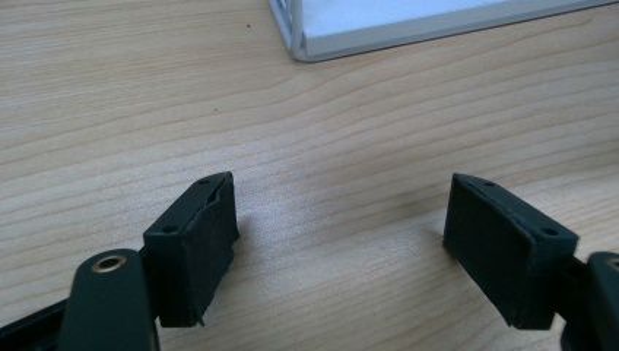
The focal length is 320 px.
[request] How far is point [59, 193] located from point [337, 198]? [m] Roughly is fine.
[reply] roughly 0.10 m
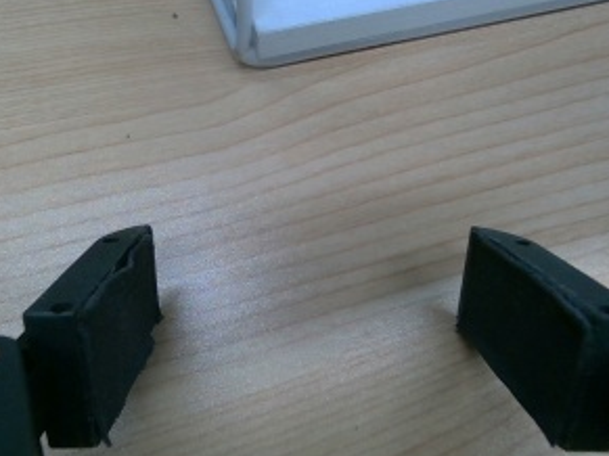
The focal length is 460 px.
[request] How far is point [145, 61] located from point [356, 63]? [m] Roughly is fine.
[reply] roughly 0.07 m
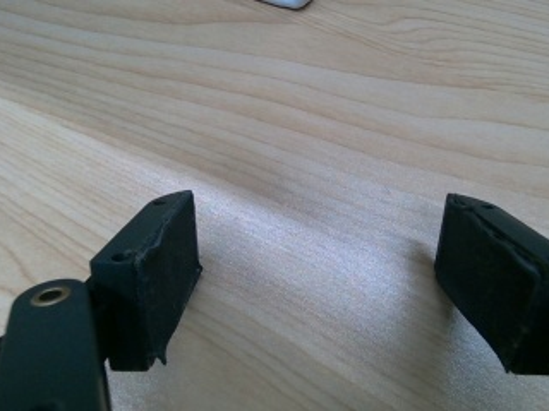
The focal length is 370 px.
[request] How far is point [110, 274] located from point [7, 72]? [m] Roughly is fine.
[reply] roughly 0.13 m
